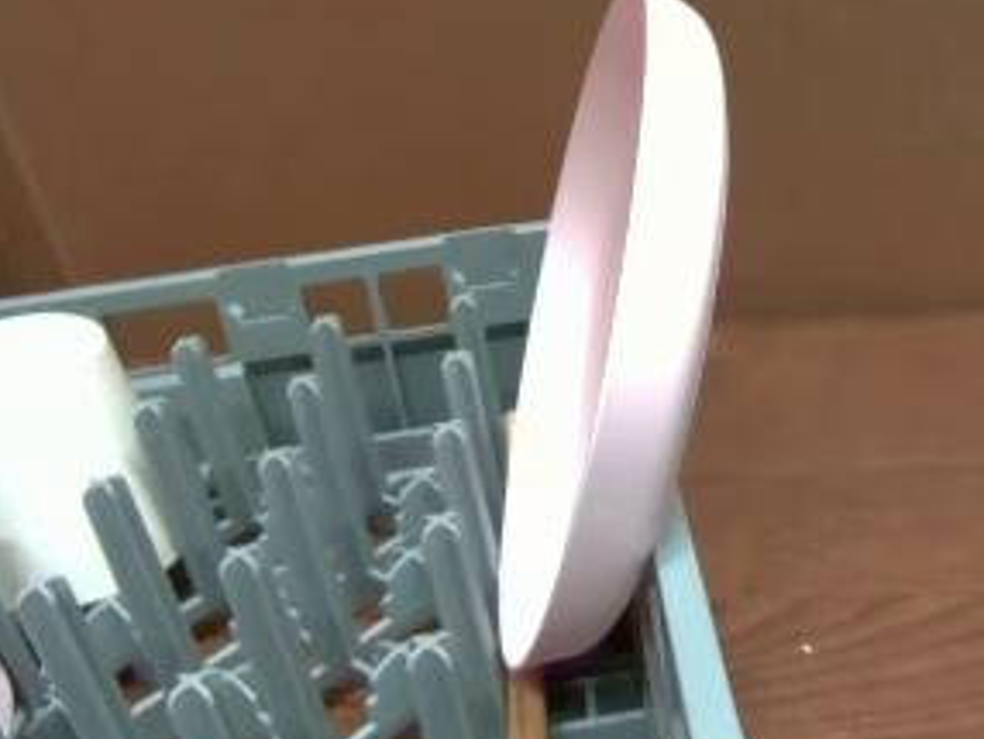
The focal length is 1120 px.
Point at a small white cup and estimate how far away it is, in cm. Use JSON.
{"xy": [22, 383], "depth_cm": 35.5}
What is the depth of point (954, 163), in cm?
56.5
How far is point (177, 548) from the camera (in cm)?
39.7
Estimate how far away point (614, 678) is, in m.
0.33
